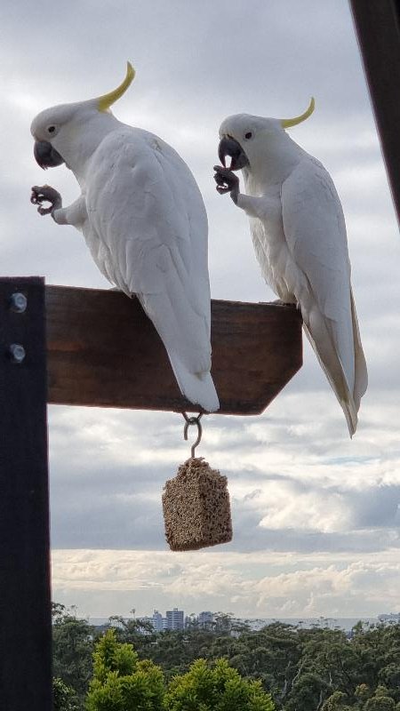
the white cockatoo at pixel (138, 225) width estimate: 0.16 metres
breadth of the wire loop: 0.02 metres
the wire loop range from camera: 1.74 metres
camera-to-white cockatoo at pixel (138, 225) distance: 1.79 metres
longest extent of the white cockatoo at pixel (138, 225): 0.43 metres
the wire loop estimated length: 0.05 metres
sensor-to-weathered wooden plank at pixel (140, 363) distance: 1.73 metres
